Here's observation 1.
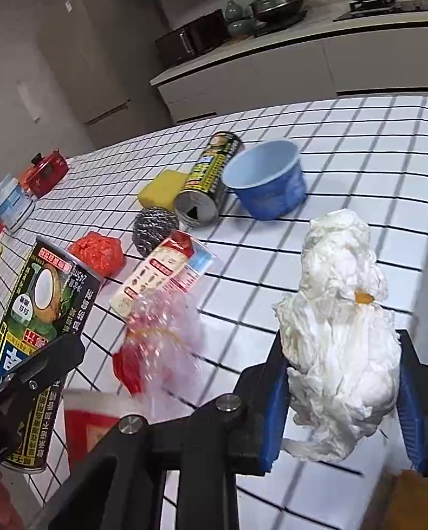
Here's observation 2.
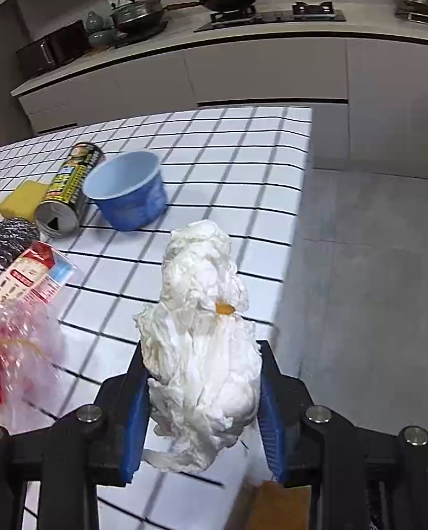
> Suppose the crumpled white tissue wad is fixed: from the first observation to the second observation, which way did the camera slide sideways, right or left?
Right
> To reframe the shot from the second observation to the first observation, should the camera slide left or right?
Left
